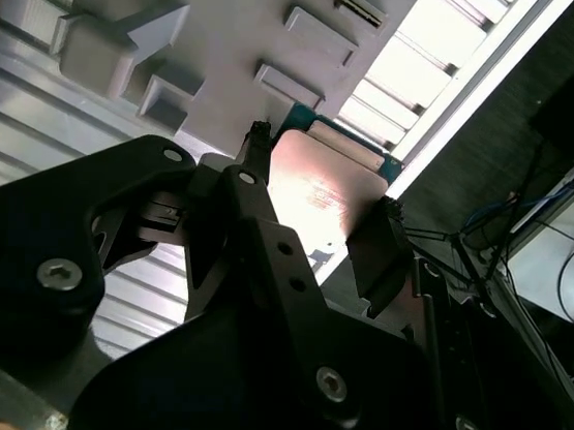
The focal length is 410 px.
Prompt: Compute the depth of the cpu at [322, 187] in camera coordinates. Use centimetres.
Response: 14

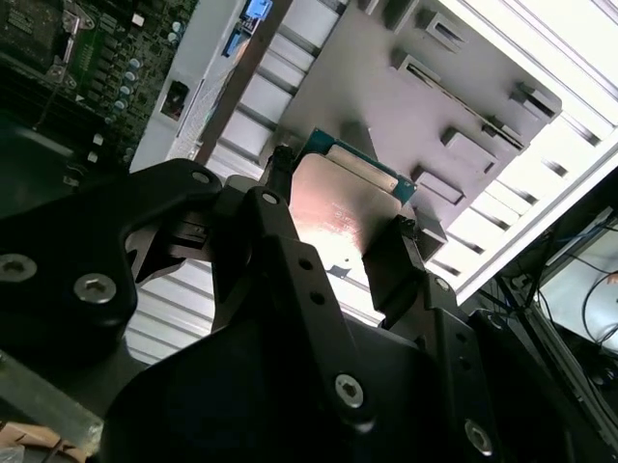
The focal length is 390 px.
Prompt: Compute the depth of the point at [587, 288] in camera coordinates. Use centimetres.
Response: 139

